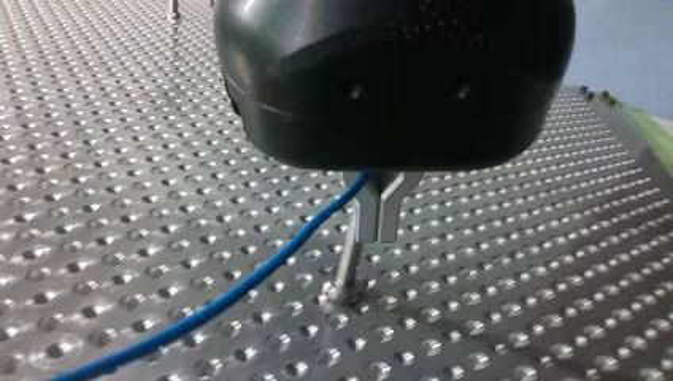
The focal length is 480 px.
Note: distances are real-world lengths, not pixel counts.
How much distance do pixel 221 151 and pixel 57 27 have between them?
275 mm

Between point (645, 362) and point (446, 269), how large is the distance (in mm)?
97

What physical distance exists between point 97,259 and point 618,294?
0.262m

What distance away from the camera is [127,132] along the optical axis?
0.311 metres

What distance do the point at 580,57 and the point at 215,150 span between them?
0.654m

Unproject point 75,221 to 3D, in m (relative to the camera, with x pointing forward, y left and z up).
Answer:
(0.227, 0.125, -0.007)

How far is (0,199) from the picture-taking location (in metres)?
0.231

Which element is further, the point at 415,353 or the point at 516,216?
the point at 516,216

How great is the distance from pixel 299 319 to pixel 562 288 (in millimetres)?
149

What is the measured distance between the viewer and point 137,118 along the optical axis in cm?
33.2

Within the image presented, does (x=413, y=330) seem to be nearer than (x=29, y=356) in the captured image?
No

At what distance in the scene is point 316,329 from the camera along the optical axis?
0.651 feet

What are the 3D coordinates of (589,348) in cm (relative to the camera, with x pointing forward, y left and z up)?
(22.1, -11.3, -6.5)

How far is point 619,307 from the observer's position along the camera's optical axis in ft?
0.829

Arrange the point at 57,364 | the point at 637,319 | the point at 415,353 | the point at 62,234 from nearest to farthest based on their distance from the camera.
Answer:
1. the point at 57,364
2. the point at 415,353
3. the point at 62,234
4. the point at 637,319

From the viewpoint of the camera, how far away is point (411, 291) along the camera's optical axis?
0.232m

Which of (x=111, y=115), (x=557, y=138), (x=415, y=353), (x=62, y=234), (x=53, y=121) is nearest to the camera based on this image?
(x=415, y=353)

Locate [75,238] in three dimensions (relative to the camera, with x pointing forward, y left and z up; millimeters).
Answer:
(217, 119, -15)

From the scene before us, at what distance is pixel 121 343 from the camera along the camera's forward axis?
0.571 ft

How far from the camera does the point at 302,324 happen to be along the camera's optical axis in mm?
199

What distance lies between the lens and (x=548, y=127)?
19.49 inches

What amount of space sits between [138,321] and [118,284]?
0.023 meters

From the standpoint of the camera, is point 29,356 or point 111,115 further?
point 111,115
